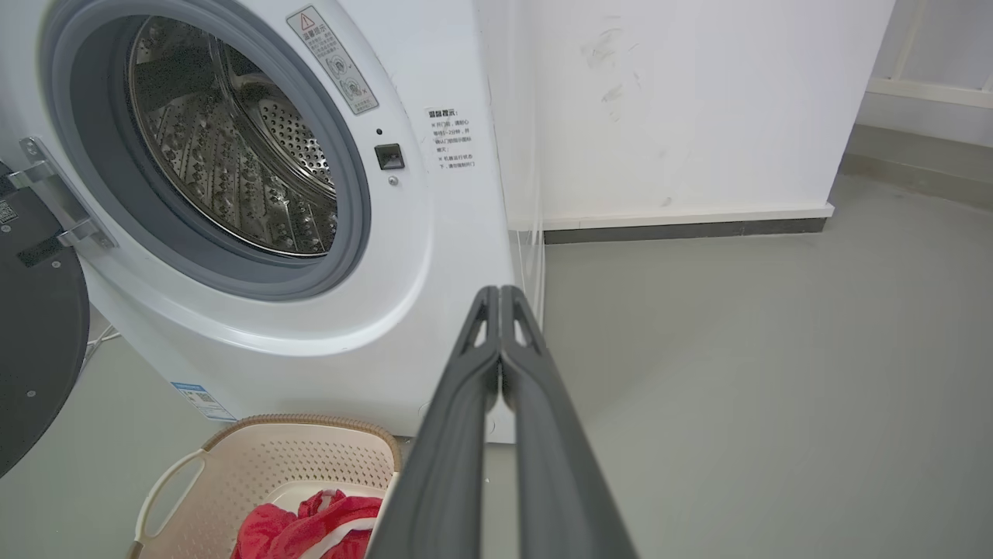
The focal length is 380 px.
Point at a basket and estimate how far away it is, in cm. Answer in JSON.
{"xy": [256, 458], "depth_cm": 56.9}
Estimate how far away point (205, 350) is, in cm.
54.6
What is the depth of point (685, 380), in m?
0.659
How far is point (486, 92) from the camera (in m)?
0.281
